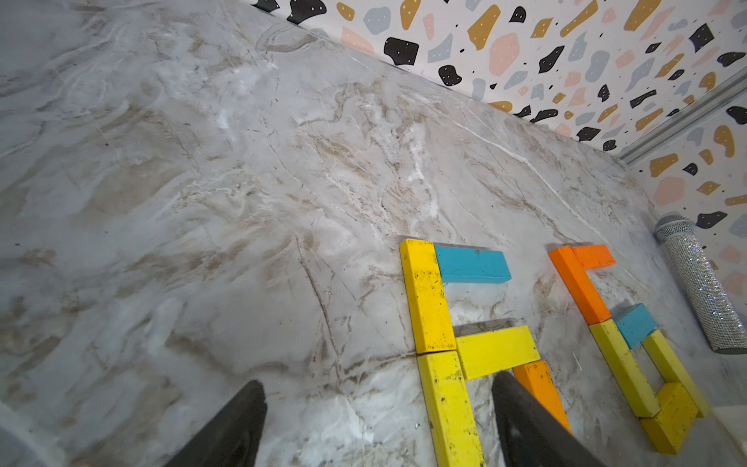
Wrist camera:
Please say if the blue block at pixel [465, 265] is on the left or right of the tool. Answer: right
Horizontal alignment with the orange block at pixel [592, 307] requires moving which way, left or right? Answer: right
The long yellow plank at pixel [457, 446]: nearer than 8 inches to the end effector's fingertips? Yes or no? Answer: yes
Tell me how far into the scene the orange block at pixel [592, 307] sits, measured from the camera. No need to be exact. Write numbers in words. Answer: twelve inches
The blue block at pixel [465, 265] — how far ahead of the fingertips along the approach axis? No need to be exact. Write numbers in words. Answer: six inches
